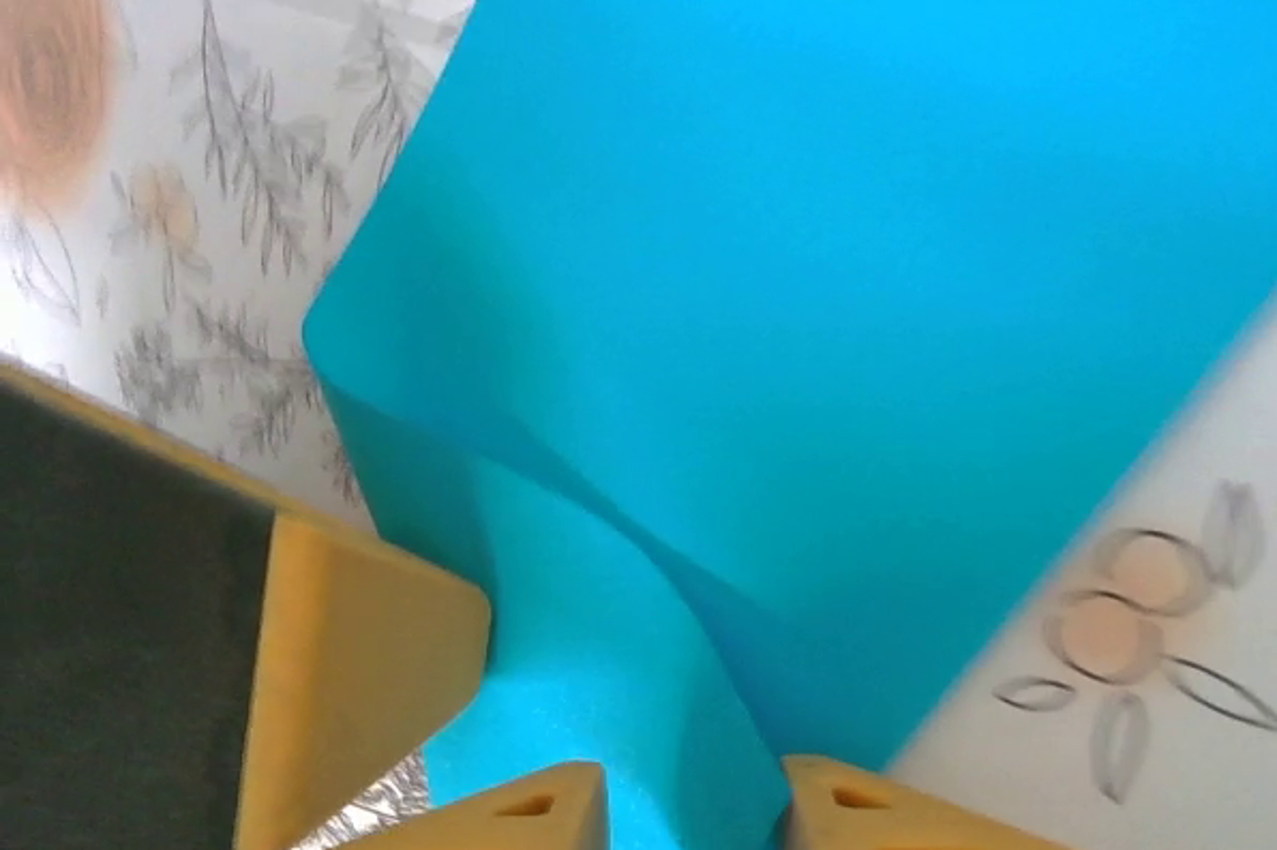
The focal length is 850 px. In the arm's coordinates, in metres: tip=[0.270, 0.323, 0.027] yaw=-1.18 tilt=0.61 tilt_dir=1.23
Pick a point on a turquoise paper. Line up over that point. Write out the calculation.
Turquoise paper: at (759, 313)
Going straight down, the gripper lands at: (725, 775)
Gap right in the image ≈ 0.003 m
Gap up in the image ≈ 0.055 m
Image right, in the arm's axes = (cos(yaw), sin(yaw)) = (cos(-1.18), sin(-1.18)) = (0.381, -0.925)
Image up, in the arm's axes = (-sin(yaw), cos(yaw)) = (0.925, 0.381)
Move = gap right × image right + gap up × image up = 0.003 × (0.381, -0.925) + 0.055 × (0.925, 0.381) = (0.052, 0.018) m
Goal = tip + move = (0.270, 0.323) + (0.052, 0.018) = (0.322, 0.341) m
Distance to move = √(0.052² + 0.018²) = 0.055 m
Lined up already (within 0.02 m)? 0.055 ≥ 0.02, so no
